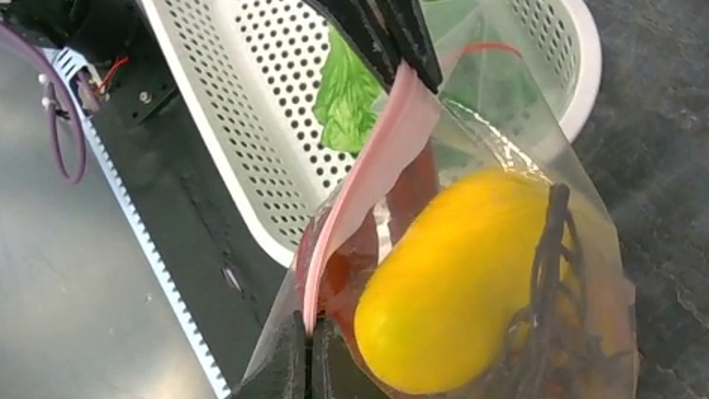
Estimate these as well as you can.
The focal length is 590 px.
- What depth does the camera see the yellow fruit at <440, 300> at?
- about 18.5 cm
